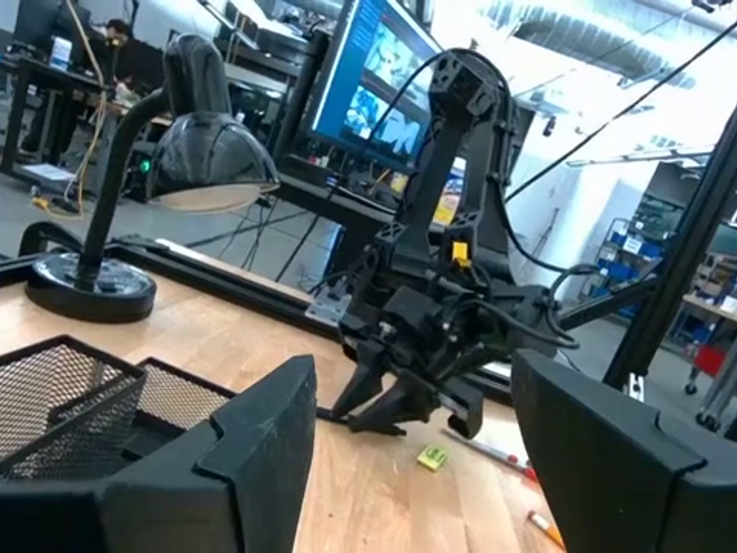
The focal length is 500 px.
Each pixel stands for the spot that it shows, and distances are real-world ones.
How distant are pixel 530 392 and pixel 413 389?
0.387 metres

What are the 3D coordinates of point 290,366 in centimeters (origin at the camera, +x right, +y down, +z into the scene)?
(-1.5, 1.8, 9.8)

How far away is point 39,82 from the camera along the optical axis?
363.9cm

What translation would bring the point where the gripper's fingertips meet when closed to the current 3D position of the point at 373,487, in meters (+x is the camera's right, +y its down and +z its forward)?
(-0.005, 0.150, 0.289)

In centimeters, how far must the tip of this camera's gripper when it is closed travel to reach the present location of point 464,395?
36.0

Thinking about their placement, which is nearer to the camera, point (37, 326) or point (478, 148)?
point (37, 326)

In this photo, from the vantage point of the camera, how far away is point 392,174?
158.3 cm

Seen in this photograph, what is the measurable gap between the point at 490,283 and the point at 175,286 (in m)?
0.416

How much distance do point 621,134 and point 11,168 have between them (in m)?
4.998

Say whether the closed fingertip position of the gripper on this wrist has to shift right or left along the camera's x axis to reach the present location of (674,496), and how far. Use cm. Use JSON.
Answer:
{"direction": "right", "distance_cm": 2.6}

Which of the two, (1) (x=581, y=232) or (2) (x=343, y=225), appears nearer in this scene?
(2) (x=343, y=225)

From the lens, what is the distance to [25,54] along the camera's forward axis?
3.511 meters

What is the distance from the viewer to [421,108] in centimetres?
155.4

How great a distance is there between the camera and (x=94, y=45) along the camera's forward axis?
377.2cm

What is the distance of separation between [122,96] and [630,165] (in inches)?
175.25

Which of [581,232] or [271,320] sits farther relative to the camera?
[581,232]

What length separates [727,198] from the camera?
61.4 cm

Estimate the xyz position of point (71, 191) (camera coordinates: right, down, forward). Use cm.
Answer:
(-218.7, -62.7, 362.3)

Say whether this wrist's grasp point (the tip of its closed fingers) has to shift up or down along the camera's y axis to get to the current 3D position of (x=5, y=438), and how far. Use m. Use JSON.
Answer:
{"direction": "down", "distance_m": 0.053}

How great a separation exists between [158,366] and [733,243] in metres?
5.492

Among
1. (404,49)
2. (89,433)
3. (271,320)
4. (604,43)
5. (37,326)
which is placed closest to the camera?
(89,433)

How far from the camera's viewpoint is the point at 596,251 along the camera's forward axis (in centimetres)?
474.5

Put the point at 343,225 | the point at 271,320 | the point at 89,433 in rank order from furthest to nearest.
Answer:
1. the point at 343,225
2. the point at 271,320
3. the point at 89,433

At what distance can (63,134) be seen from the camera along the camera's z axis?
3.935 meters

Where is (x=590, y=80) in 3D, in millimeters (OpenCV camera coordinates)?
(1976, -1744, 4432)

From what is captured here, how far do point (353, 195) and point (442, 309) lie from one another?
33.44 inches

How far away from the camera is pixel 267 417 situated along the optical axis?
75mm
